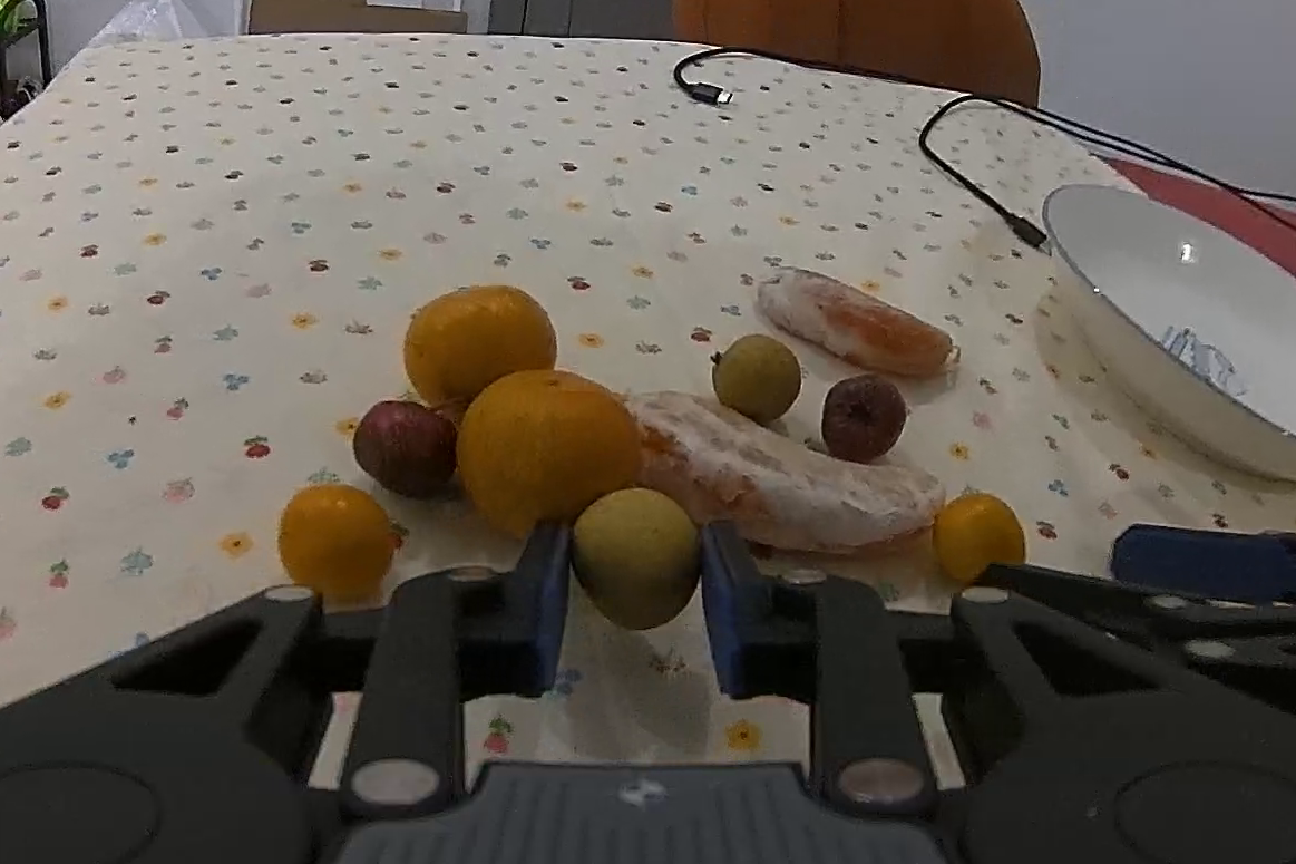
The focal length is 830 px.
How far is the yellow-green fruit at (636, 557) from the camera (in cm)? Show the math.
Real span: about 2.4 cm
Opposite edges: (636, 487), (636, 630)
Span in pixels = 630 - 487 = 143 px
Distance from the camera = focal length * real span / span in pixels = 830 * 2.4 / 143 = 13.9 cm
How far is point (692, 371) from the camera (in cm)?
24.5
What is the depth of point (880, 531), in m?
0.186
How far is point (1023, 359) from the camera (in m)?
0.282
